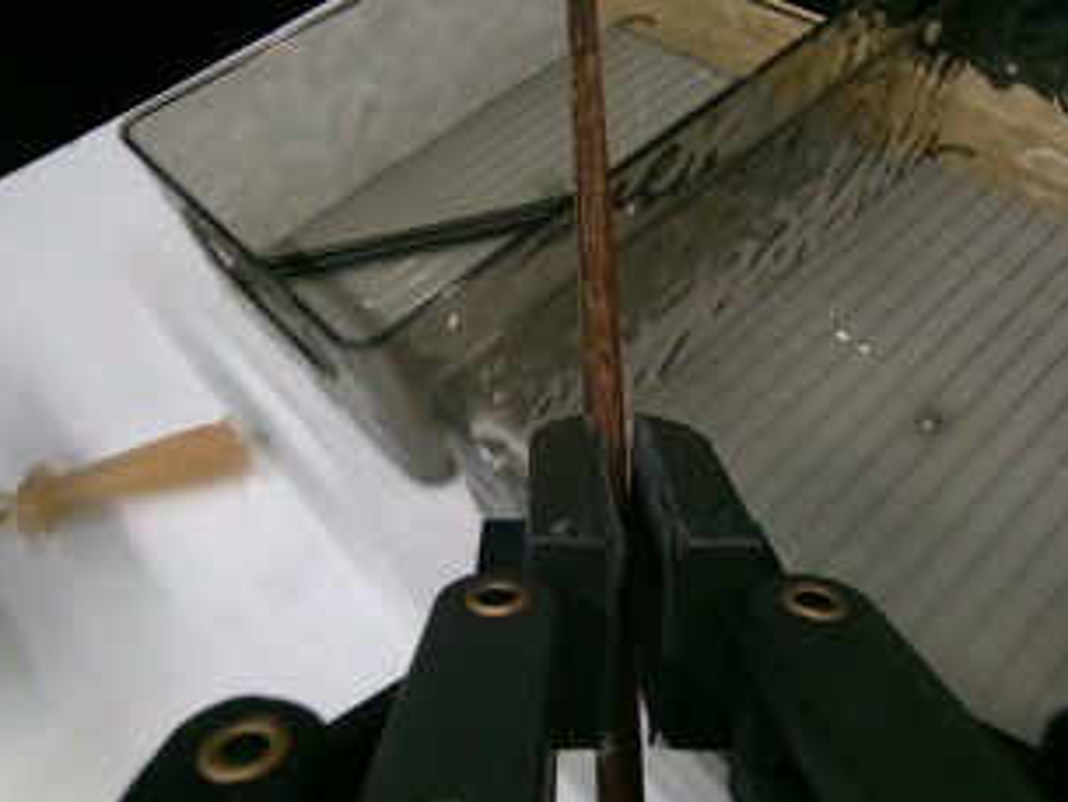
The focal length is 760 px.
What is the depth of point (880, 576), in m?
0.219
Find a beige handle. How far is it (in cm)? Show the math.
Pixel: (197, 457)
Endpoints: (16, 504), (238, 440)
Size in the image = √((238 - 16)² + (504 - 440)²) = 231 px
True size ≈ 8.0 cm
Distance = focal length · true size / size in the image = 760 · 8.0 / 231 = 26.3 cm
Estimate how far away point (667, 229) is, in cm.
21.2
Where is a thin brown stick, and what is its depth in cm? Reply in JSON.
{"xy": [621, 765], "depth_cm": 8.4}
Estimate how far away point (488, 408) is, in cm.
20.0
